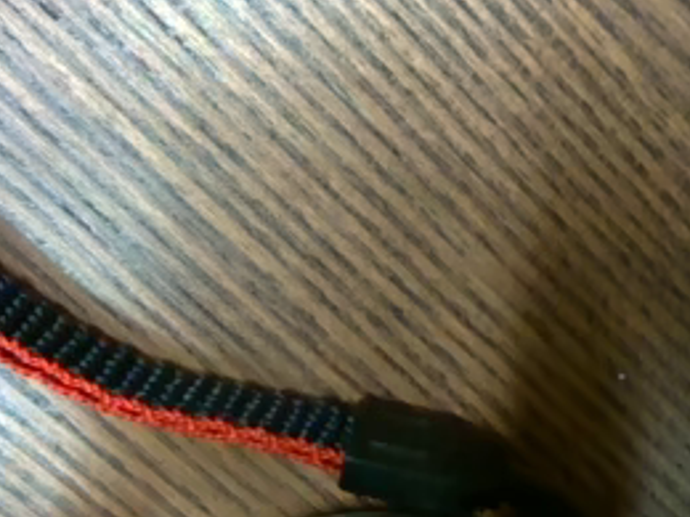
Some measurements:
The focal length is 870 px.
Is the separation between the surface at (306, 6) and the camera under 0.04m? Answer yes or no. No.
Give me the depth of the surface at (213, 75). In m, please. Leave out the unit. 0.087
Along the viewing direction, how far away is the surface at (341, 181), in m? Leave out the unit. 0.087
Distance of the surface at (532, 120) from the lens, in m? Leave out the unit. 0.083
